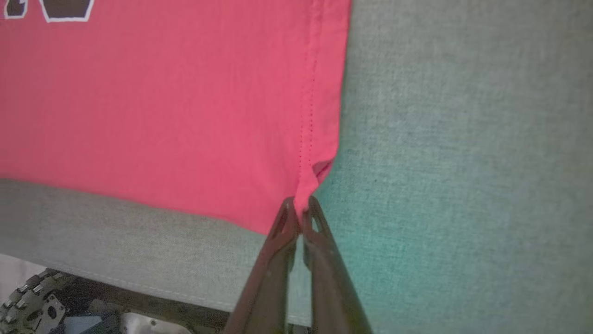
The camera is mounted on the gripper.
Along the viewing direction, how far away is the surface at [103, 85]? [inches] approx. 5.0 in
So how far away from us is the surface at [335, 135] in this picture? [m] approx. 0.110 m
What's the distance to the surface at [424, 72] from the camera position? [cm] approx. 10.4 cm
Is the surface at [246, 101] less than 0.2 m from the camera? yes
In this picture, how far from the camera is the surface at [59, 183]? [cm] approx. 14.8 cm
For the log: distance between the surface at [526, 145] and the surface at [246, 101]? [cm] approx. 13.2 cm
